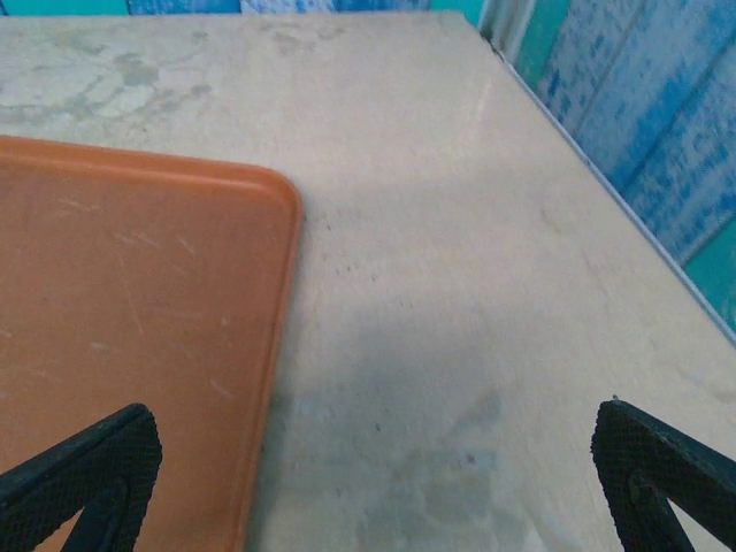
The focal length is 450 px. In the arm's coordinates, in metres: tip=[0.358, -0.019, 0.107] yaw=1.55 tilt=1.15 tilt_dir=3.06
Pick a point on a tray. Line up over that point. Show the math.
Tray: at (146, 265)
Spot straight below the gripper: (344, 514)
Gap right in the picture ≈ -0.105 m
Gap up in the picture ≈ 0.110 m
Picture right, in the arm's axes = (cos(yaw), sin(yaw)) = (cos(1.55), sin(1.55)) = (0.021, 1.000)
Picture up, in the arm's axes = (-sin(yaw), cos(yaw)) = (-1.000, 0.021)
Move = gap right · picture right + gap up · picture up = -0.105 · (0.021, 1.000) + 0.110 · (-1.000, 0.021) = (-0.112, -0.103) m
New position = tip + move = (0.358, -0.019) + (-0.112, -0.103) = (0.246, -0.122) m
Length of the move = √((-0.112)² + (-0.103)²) = 0.152 m
Lined up to begin with (within 0.02 m)? 0.152 ≥ 0.02, so no
